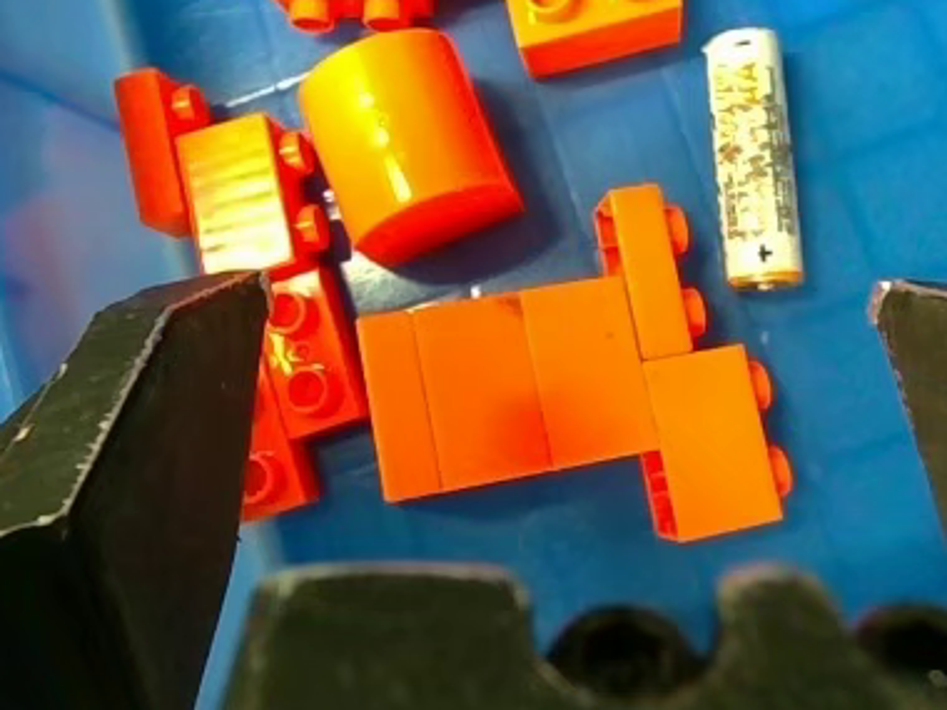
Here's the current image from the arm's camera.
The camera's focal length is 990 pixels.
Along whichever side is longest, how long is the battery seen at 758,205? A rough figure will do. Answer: It's about 43 mm long.
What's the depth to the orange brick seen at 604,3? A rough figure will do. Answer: Approximately 163 mm.
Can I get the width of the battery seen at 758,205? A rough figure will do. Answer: 12 mm wide.
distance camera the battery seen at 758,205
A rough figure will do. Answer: I'd estimate 157 mm.
